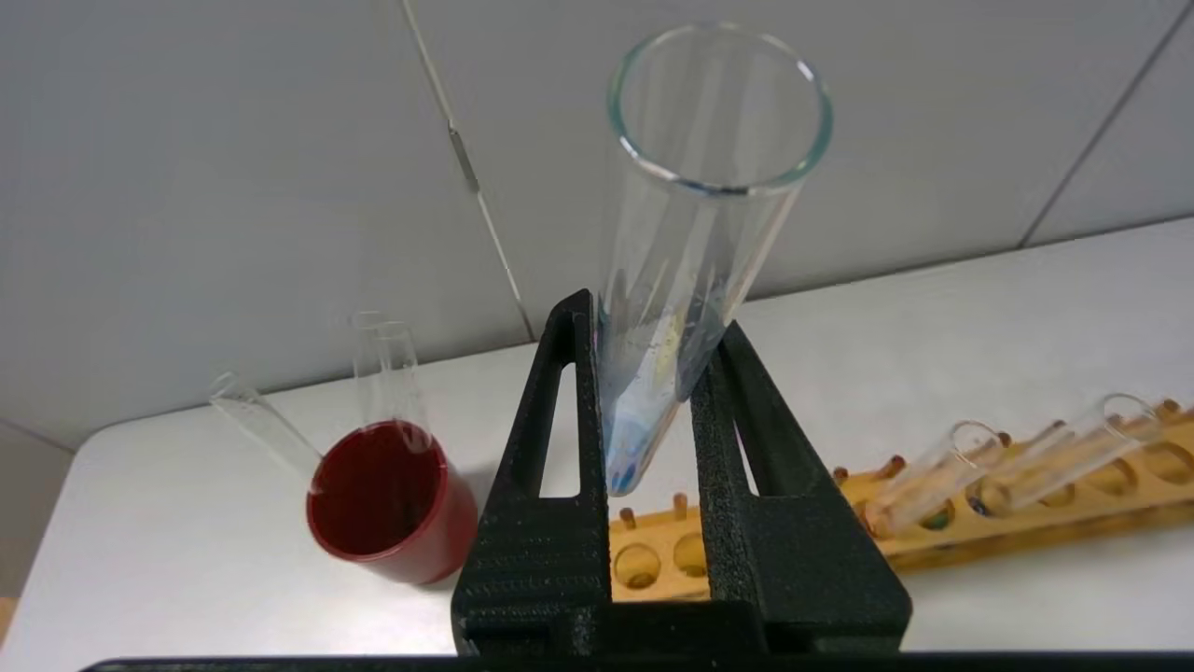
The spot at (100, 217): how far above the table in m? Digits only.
0.206
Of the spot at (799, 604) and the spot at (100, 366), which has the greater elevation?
spot at (799, 604)
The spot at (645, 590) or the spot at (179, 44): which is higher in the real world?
spot at (179, 44)
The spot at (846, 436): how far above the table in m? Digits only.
0.000
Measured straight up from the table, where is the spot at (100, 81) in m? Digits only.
0.275
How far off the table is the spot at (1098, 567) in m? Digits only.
0.000
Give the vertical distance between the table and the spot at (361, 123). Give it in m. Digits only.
0.223
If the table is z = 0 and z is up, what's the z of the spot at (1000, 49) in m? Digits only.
0.184
